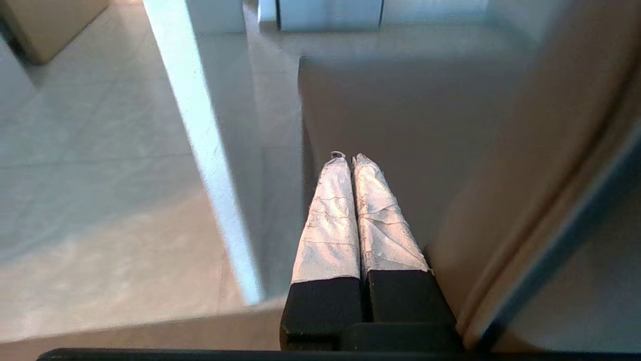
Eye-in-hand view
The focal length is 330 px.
The point at 142,83 lies at roughly 155.0 centimeters from the camera.
In this image, the depth of the point at 254,250 is roughly 72.0 centimeters.
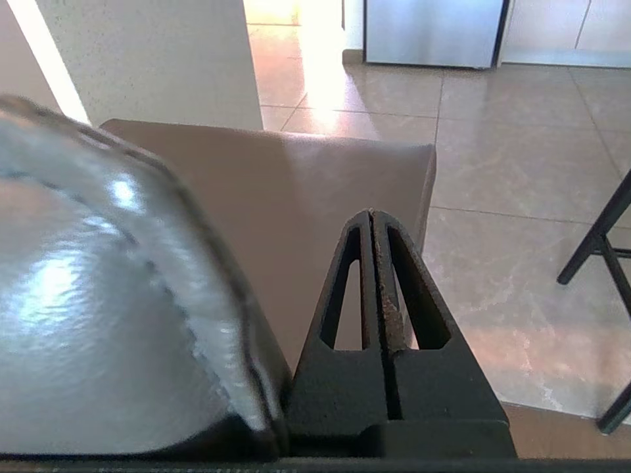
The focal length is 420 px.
The point at 486,214 lies at roughly 125.4 centimeters from the camera.
In this image, the depth of the point at 177,63 is roughly 83.1 centimeters.
